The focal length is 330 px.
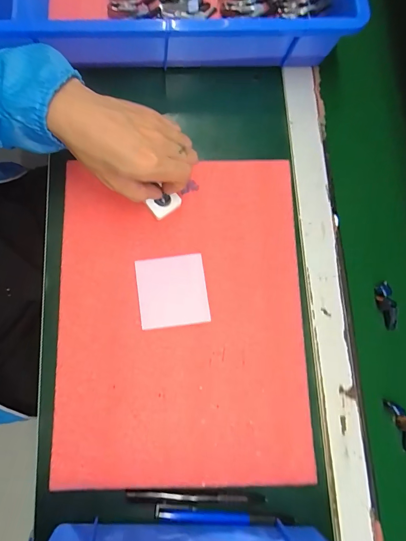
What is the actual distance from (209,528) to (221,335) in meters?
0.180

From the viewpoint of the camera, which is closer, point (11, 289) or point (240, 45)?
point (240, 45)

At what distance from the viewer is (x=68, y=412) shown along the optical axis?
33.3cm

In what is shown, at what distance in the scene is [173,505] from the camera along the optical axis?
1.137ft

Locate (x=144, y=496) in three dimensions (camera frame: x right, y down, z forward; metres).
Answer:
(-0.062, 0.223, 0.343)

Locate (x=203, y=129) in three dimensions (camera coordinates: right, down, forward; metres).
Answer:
(-0.003, -0.203, 0.459)

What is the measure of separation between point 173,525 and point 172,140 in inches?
14.71

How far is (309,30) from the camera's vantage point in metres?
0.346

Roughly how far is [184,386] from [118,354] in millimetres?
77

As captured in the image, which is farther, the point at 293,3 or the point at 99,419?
the point at 293,3

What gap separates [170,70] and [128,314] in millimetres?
312

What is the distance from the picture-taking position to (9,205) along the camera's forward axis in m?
0.443

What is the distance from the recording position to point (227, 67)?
41.0 cm

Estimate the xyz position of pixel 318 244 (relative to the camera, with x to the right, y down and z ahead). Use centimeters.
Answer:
(12.9, -3.3, 40.6)

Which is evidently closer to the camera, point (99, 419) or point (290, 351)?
point (99, 419)

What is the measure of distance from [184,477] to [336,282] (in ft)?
0.855

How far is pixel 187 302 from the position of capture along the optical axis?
0.368 m

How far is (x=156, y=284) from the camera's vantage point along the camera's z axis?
36.6cm

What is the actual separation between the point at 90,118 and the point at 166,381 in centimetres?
27.1

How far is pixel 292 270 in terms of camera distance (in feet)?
1.283

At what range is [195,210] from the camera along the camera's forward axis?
0.377 metres
